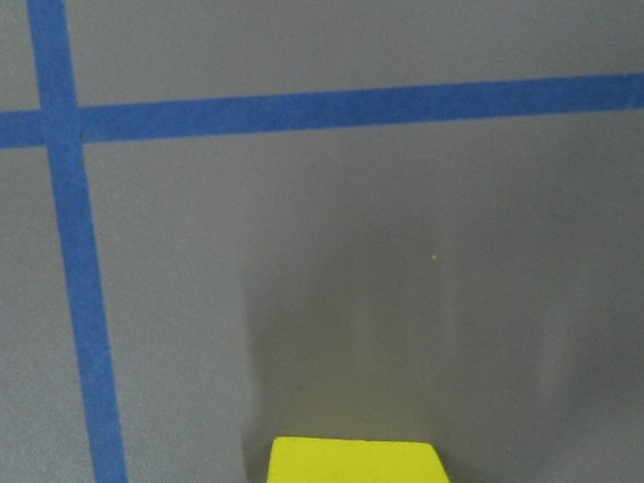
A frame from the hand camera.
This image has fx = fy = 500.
Query: Distance of pixel 146,283 from the lens?
Result: 14.8 centimeters
Query: Find the depth of pixel 413,340.
Result: 15.2 centimeters
Query: Is pixel 132,474 nearer than 30 centimeters to the camera or not? Answer yes or no.
Result: Yes
Query: Estimate the camera's range to pixel 366,389.
Result: 15.5 centimeters
Query: In this picture, how far from the camera is pixel 496,431?
Result: 15.8 centimeters
